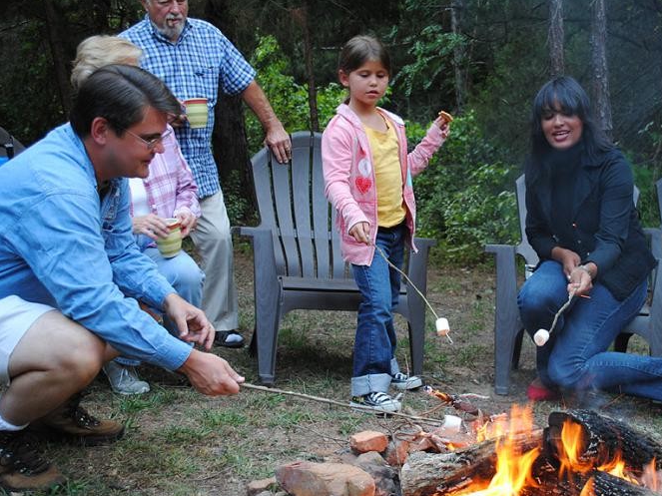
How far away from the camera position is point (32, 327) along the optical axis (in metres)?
2.54

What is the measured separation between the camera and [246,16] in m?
7.53

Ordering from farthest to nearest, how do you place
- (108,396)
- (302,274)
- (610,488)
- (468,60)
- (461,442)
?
(468,60) → (302,274) → (108,396) → (461,442) → (610,488)

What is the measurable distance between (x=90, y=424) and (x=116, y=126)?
1.24 metres

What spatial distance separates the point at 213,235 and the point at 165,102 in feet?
5.89

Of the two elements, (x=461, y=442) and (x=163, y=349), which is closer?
(x=163, y=349)

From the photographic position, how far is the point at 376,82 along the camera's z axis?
3.83m

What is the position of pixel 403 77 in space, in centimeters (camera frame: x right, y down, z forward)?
(129, -301, 1494)

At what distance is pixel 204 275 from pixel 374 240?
34.0 inches

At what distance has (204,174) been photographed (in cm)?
438

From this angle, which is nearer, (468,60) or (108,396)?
(108,396)

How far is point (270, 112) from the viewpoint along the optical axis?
15.3 ft

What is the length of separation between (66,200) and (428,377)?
2341mm

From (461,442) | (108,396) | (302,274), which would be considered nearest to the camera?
(461,442)

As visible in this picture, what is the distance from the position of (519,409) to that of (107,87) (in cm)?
206

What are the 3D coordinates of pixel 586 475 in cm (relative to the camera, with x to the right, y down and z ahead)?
(75, 67, 248)

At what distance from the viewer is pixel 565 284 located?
3.91 meters

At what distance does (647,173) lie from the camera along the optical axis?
643 cm

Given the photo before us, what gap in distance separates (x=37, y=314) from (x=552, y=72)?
480cm

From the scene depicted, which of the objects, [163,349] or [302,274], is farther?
[302,274]

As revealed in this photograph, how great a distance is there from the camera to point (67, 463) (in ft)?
9.87

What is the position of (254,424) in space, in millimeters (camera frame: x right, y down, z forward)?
(-316, 727, 3467)

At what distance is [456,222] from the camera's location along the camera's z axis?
8.68m
